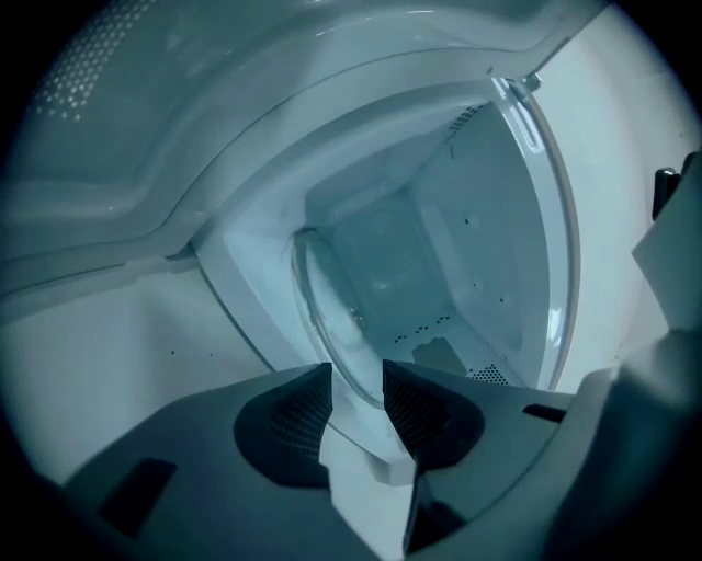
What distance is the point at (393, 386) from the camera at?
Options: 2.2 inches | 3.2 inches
3.2 inches
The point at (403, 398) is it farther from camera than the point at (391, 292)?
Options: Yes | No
No
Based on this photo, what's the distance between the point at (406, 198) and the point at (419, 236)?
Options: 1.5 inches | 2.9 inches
2.9 inches
